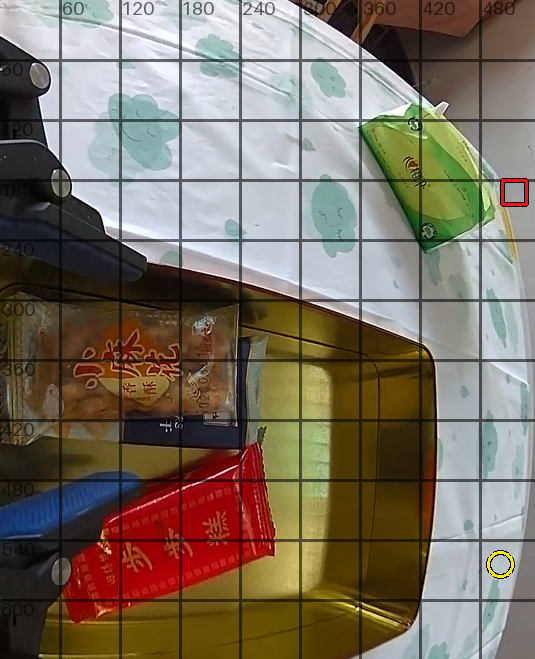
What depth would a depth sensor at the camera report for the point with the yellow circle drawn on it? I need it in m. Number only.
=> 0.333
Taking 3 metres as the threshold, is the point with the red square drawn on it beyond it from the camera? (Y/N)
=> N
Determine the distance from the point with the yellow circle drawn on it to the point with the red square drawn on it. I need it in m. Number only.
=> 1.301
